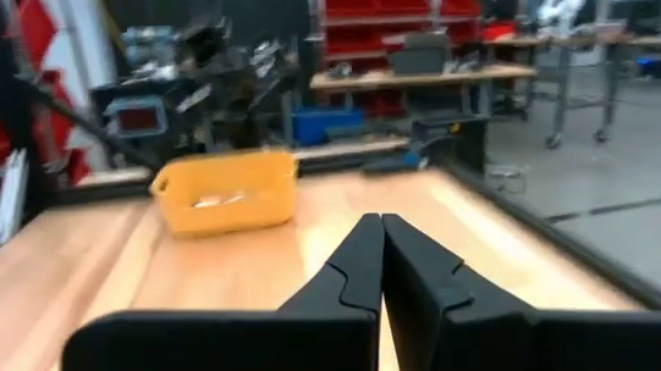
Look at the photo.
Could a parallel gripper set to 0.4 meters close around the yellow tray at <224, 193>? Yes
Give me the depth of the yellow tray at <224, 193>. 67.9 centimeters, roughly.
